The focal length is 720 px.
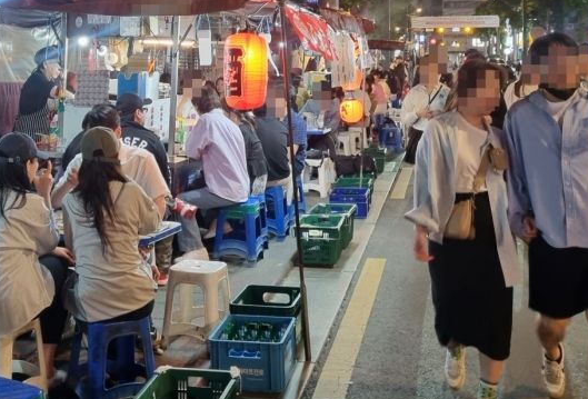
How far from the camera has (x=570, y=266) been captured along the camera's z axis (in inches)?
145

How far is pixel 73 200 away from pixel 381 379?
2.33m

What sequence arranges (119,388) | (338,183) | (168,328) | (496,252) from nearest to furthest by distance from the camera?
(496,252), (119,388), (168,328), (338,183)

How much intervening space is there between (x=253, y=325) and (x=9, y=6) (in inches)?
150

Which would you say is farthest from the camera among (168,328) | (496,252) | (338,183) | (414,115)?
(338,183)

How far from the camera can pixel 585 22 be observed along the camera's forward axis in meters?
37.5

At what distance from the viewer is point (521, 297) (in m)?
6.51

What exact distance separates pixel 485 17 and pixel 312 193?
27.0 meters

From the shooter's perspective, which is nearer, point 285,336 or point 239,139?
point 285,336

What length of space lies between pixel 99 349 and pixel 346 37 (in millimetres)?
7479

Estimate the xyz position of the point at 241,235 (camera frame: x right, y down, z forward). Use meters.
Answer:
(-0.58, 0.40, 8.13)

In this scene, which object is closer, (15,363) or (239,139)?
(15,363)

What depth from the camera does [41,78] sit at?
9.86 metres

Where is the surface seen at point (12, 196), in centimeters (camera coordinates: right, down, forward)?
(-164, -2, 430)

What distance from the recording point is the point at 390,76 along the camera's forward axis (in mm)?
22066

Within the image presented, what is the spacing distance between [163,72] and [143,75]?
11.7 feet

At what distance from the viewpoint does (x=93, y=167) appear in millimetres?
4344

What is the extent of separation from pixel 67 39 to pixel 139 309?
5.51 metres

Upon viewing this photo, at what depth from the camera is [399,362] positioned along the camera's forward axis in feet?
16.9

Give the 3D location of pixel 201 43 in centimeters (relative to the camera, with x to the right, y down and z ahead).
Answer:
(-117, -199, 923)

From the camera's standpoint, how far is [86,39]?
36.1 ft

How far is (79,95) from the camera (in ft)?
29.1

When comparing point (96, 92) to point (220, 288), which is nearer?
point (220, 288)
